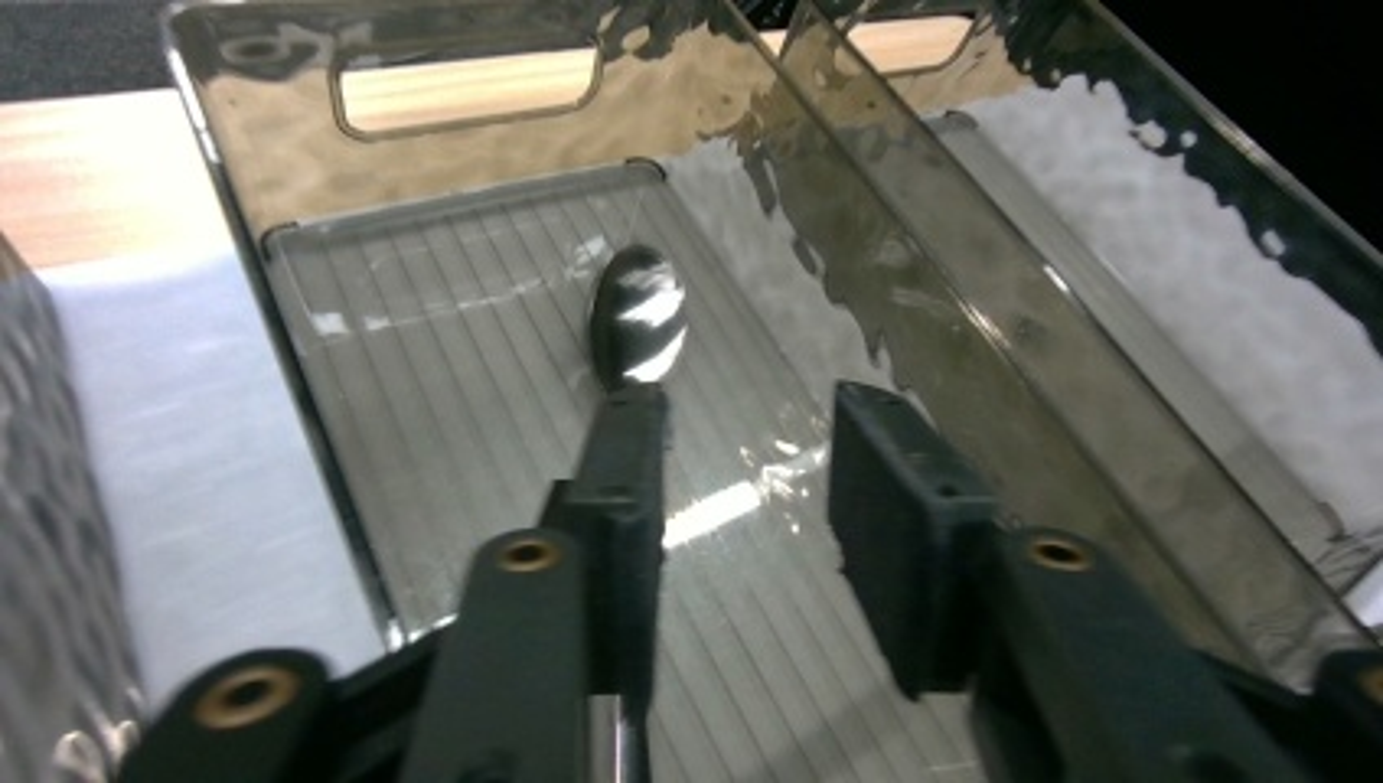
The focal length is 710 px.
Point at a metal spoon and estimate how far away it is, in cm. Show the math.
Location: (640, 327)
Edges: (592, 318), (686, 318)
Span in pixels = 686 - 592 = 94 px
True span ≈ 3.0 cm
Depth = focal length * true span / span in pixels = 710 * 3.0 / 94 = 22.7 cm
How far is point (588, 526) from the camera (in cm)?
7.5
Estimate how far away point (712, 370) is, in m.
0.242
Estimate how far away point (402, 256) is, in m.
0.233
